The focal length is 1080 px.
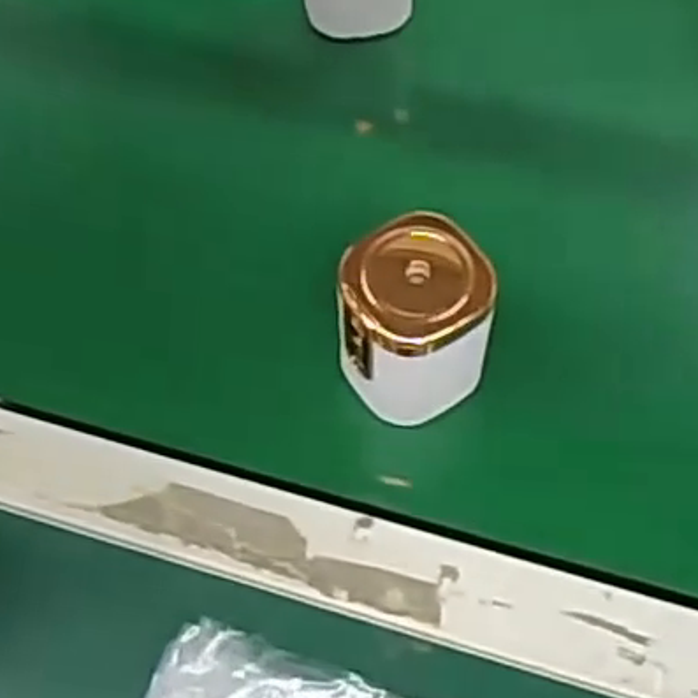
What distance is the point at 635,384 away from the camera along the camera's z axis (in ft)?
2.220

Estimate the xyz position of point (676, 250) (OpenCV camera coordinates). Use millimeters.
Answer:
(196, -59, 663)

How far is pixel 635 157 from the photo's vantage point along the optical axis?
65.8cm

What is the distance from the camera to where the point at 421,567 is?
1.396 ft

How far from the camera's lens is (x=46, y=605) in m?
0.500

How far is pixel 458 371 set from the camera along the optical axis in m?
0.462

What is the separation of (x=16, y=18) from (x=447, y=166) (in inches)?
11.25

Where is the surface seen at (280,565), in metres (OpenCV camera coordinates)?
(-0.027, 0.086, 0.426)

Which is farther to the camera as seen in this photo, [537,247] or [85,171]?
[85,171]

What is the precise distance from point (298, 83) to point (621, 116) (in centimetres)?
19.3

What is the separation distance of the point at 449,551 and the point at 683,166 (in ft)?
1.084

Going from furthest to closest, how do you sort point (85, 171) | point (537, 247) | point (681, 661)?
point (85, 171), point (537, 247), point (681, 661)

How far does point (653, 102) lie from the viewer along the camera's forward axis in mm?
647

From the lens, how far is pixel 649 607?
0.415m

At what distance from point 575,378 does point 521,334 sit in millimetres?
43

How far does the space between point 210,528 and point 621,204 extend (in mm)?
357

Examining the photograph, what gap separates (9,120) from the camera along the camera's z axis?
2.622ft

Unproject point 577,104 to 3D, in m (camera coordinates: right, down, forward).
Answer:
(0.135, -0.144, 0.655)

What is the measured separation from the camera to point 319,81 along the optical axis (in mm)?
658

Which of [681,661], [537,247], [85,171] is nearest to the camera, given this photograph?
[681,661]

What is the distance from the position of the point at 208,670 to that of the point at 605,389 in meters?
0.380

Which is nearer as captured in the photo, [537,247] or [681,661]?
[681,661]
